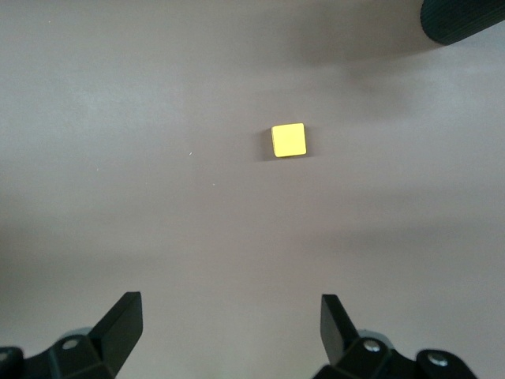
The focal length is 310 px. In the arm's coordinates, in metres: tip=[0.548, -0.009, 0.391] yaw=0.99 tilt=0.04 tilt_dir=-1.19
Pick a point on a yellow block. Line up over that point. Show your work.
Yellow block: pixel (288, 137)
Going straight down, the gripper lands at: (251, 190)
Offset right in the image ≈ 0.061 m
Offset up in the image ≈ 0.094 m
Image right, in the arm's axes = (cos(yaw), sin(yaw)) = (cos(0.99), sin(0.99)) = (0.549, 0.836)
Image up, in the arm's axes = (-sin(yaw), cos(yaw)) = (-0.836, 0.549)
Move = offset right × image right + offset up × image up = 0.061 × (0.549, 0.836) + 0.094 × (-0.836, 0.549) = (-0.045, 0.103) m
Target = tip + move = (0.548, -0.009) + (-0.045, 0.103) = (0.503, 0.094) m
Length of the move = √((-0.045)² + 0.103²) = 0.112 m
Lined up before the move (within 0.02 m)? 0.112 ≥ 0.02, so no
